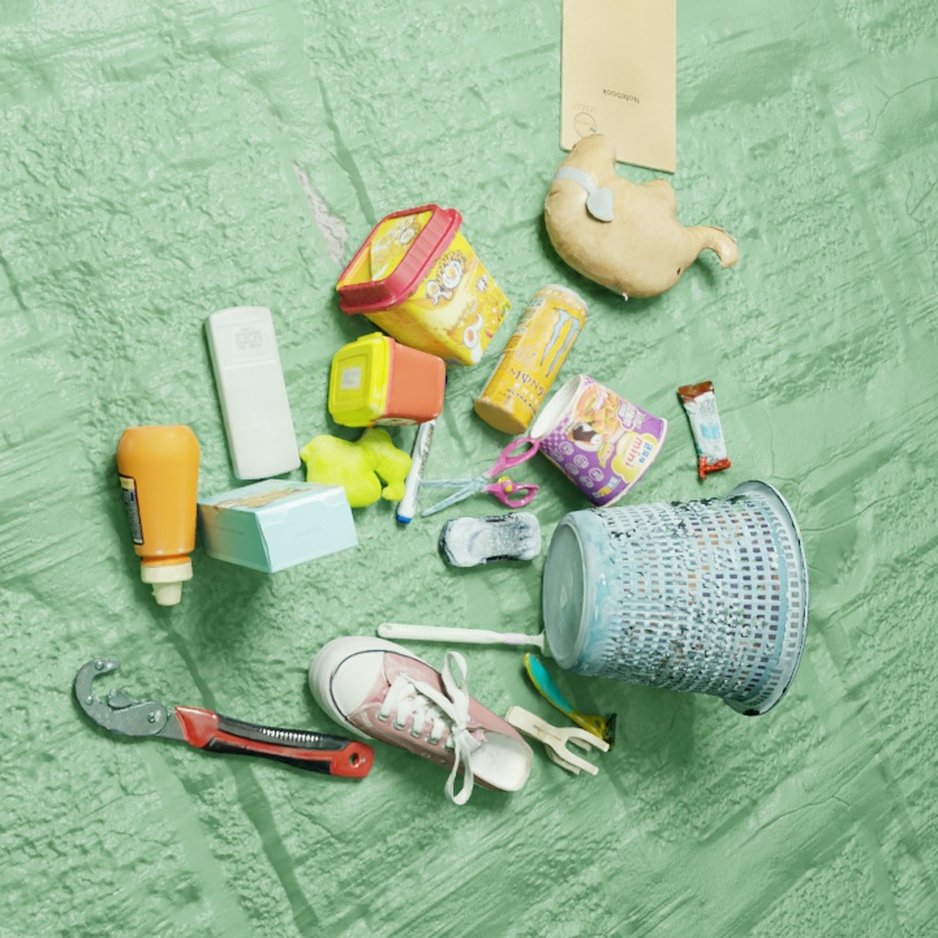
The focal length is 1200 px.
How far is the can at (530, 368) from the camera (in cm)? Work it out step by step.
Edges: (570, 289), (494, 428)
Physical size ≈ 15.5 cm
Size in pixels = √((570 − 494)² + (428 − 289)²) = 158 px
Distance = focal length × physical size / size in pixels = 1200 × 15.5 / 158 = 117.7 cm
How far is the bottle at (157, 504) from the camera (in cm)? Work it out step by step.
Edges: (161, 425), (161, 606)
Physical size ≈ 14.9 cm
Size in pixels = 606 − 425 = 181 px
Distance = focal length × physical size / size in pixels = 1200 × 14.9 / 181 = 98.8 cm
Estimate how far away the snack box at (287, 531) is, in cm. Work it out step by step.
Edges: (204, 545), (348, 504)
Physical size ≈ 12.1 cm
Size in pixels = √((348 − 204)² + (545 − 504)²) = 150 px
Distance = focal length × physical size / size in pixels = 1200 × 12.1 / 150 = 96.8 cm
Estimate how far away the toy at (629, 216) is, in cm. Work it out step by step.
Edges: (572, 147), (735, 265)
Physical size ≈ 20.6 cm
Size in pixels = √((735 − 572)² + (265 − 147)²) = 201 px
Distance = focal length × physical size / size in pixels = 1200 × 20.6 / 201 = 123.0 cm
